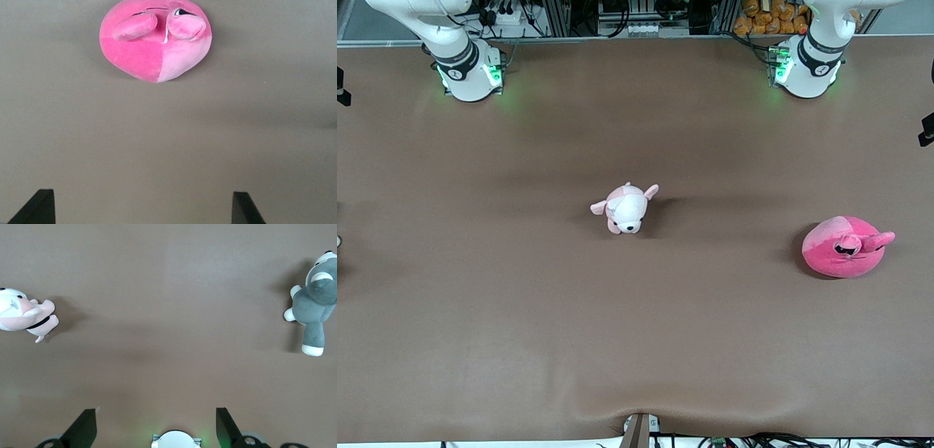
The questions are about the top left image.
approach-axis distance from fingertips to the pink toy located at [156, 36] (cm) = 28.0
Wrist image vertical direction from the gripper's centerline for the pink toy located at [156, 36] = up
